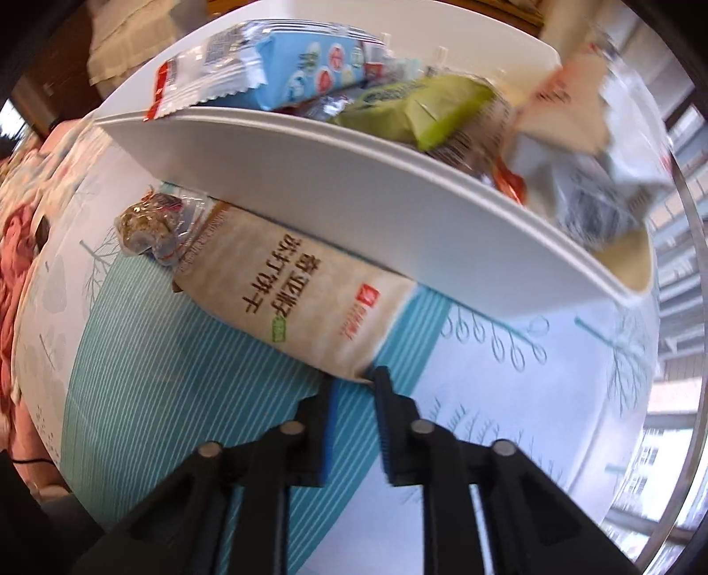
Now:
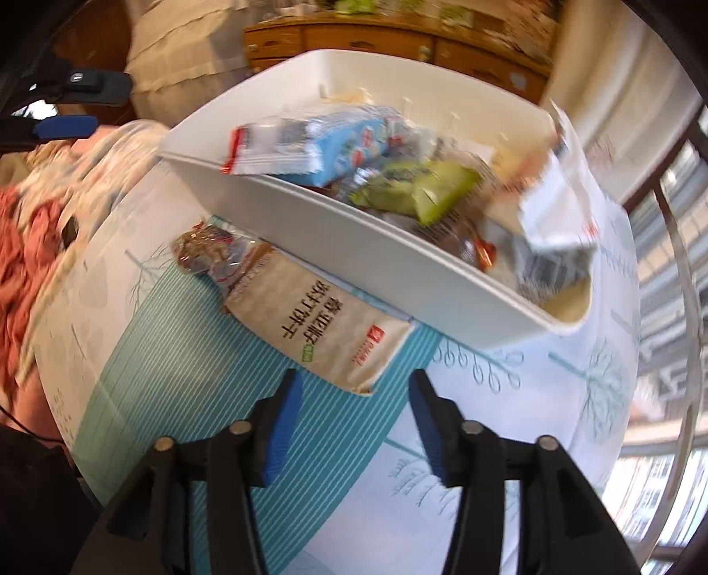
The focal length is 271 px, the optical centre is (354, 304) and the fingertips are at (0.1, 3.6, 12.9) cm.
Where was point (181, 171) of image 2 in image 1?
[120, 138]
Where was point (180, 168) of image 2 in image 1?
[118, 134]
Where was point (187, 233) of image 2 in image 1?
[131, 207]
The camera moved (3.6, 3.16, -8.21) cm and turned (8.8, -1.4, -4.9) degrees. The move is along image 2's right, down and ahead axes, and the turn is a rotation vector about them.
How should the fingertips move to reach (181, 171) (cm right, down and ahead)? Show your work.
In image 1: (120, 138)
Lens distortion: too large to triangulate
Depth ≈ 18.4 cm
Right of the camera ≈ -15.5 cm
Down from the camera ≈ -11.9 cm
Offset = (right, down, depth) - fingertips = (-15.5, -11.9, 18.4) - (0.1, 3.6, 12.9) = (-15.6, -15.5, 5.5) cm
Between the fingers? no
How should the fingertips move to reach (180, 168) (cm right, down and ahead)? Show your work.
In image 1: (118, 134)
Lens distortion: too large to triangulate
Depth ≈ 17.8 cm
Right of the camera ≈ -15.2 cm
Down from the camera ≈ -11.9 cm
Offset = (right, down, depth) - fingertips = (-15.2, -11.9, 17.8) - (0.1, 3.6, 12.9) = (-15.3, -15.5, 4.9) cm
Between the fingers? no
